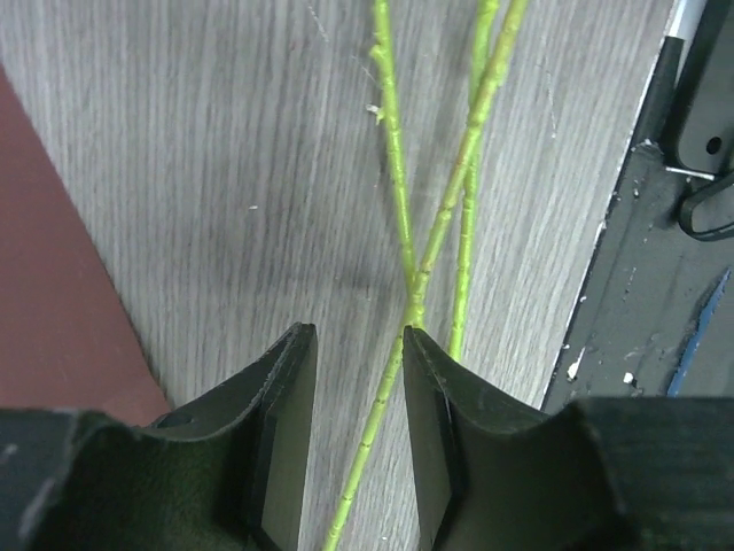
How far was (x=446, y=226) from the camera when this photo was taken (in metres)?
0.168

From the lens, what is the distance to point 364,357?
182 millimetres

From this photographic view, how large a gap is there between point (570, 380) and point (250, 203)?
15.4cm

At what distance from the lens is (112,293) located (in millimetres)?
160

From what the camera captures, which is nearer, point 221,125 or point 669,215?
point 221,125

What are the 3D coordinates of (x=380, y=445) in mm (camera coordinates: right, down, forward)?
(5, 73, 197)

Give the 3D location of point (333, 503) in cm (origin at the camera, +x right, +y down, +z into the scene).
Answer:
(-1.6, 10.3, 20.4)

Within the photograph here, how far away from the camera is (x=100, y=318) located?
6.39 inches

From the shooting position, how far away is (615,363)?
0.199 metres

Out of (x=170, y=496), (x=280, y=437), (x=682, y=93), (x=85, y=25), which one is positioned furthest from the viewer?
(x=682, y=93)

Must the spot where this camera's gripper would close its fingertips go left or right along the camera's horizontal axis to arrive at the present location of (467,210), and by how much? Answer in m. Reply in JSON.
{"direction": "right", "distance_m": 0.038}

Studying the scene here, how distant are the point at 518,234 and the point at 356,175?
67mm

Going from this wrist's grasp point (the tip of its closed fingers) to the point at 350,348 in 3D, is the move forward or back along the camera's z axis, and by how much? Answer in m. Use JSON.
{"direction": "forward", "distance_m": 0.030}

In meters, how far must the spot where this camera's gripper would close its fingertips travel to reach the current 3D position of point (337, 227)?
0.040

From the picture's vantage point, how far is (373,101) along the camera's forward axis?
0.150 m

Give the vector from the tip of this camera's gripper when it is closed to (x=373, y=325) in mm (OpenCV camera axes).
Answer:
(5, 0, 28)

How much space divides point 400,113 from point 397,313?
2.92 inches

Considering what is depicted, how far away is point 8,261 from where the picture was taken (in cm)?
15.2

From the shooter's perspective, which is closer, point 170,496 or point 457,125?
point 170,496

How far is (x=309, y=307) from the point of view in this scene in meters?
0.171

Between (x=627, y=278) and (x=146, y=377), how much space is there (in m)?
0.197

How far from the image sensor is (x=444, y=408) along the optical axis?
8.2 cm

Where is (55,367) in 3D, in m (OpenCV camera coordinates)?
(-0.117, 0.034, 0.166)

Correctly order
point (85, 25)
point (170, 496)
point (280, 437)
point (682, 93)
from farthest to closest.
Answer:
point (682, 93) → point (85, 25) → point (280, 437) → point (170, 496)

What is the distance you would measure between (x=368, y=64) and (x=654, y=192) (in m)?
0.121

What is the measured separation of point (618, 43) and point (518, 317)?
0.105m

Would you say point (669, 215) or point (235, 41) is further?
point (669, 215)
